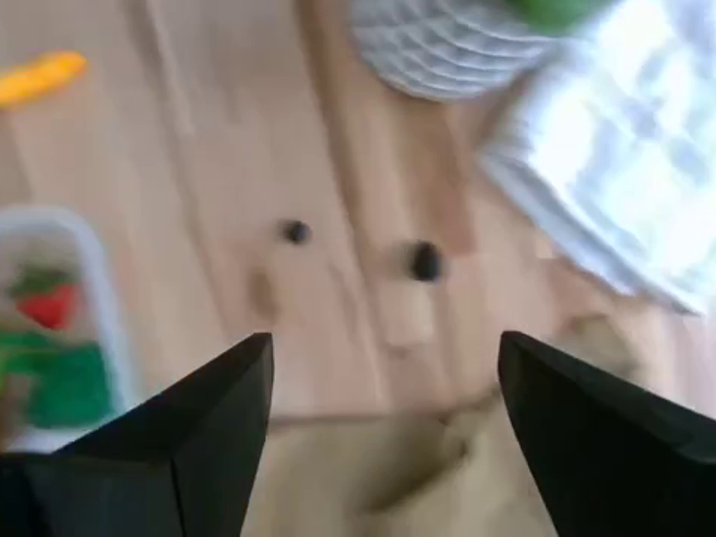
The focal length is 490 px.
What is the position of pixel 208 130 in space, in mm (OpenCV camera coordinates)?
(-95, -87, 305)

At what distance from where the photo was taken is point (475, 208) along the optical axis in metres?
0.34

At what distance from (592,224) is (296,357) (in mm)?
221

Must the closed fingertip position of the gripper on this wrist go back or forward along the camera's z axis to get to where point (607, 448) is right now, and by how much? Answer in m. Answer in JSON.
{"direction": "back", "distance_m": 0.039}

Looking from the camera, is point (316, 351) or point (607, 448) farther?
point (316, 351)

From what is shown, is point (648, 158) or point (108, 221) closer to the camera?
point (108, 221)

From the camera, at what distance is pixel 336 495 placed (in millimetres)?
322

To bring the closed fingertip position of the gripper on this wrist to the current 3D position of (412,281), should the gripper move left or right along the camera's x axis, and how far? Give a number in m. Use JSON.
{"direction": "right", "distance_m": 0.029}

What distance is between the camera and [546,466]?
0.284 ft

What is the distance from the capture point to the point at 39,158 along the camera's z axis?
11.27 inches

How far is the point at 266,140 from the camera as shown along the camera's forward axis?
31.2cm

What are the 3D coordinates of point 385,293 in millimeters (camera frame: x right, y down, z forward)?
(19, 17, 331)

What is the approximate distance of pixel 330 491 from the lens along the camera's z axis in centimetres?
32.0

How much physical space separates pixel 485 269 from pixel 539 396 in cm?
26.3

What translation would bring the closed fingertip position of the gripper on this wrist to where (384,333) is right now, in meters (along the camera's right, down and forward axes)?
(0.010, 0.025, 0.222)

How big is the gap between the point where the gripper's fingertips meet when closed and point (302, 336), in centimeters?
21.8

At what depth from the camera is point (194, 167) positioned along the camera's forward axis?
304 millimetres

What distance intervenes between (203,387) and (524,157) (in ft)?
0.93

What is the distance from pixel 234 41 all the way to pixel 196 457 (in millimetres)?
301

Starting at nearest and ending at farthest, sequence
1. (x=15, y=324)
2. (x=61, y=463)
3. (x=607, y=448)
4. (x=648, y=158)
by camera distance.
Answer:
(x=61, y=463) → (x=607, y=448) → (x=15, y=324) → (x=648, y=158)

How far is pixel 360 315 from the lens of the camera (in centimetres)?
32.8

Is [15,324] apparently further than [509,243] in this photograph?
No

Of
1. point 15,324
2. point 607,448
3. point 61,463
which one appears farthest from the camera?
point 15,324

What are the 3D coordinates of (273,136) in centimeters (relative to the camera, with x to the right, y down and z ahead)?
(-5.5, -8.5, 31.3)

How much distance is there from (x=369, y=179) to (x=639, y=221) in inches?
7.46

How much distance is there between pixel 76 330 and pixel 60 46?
0.17 metres

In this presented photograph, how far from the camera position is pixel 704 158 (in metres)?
0.35
